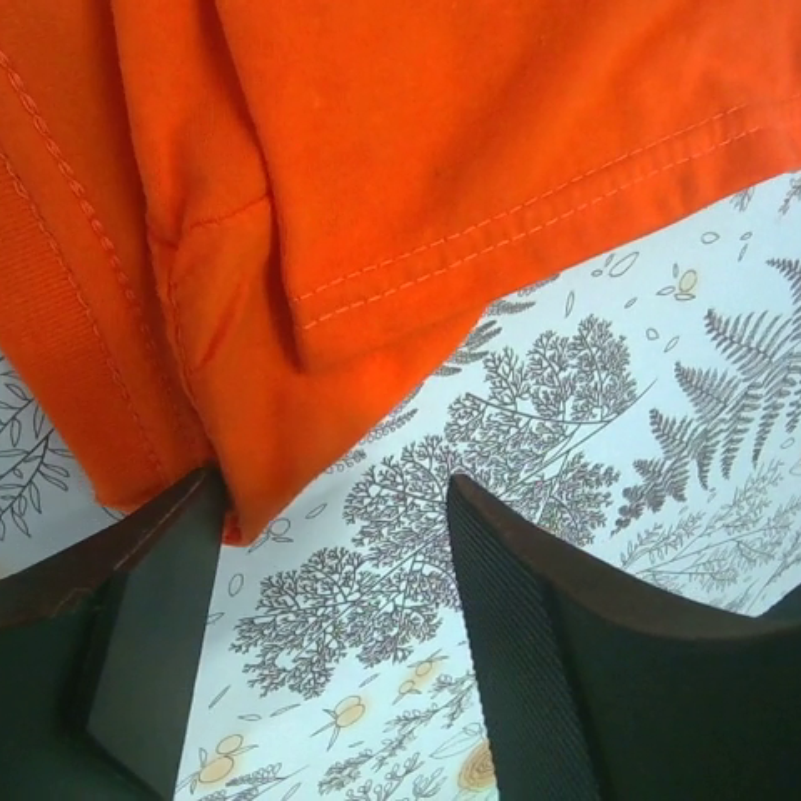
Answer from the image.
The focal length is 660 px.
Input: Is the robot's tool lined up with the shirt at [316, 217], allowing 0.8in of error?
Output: No.
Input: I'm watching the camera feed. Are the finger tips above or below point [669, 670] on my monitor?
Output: Above.
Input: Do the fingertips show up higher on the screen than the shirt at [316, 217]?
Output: No.
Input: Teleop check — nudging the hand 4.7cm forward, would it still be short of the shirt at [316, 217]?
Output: No.
